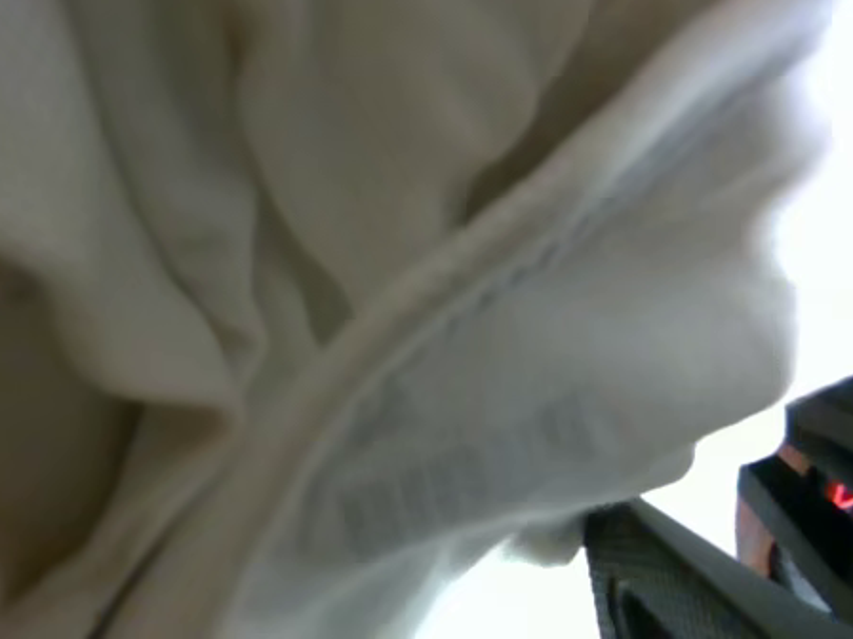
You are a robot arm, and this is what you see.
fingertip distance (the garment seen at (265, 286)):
4.1 centimetres
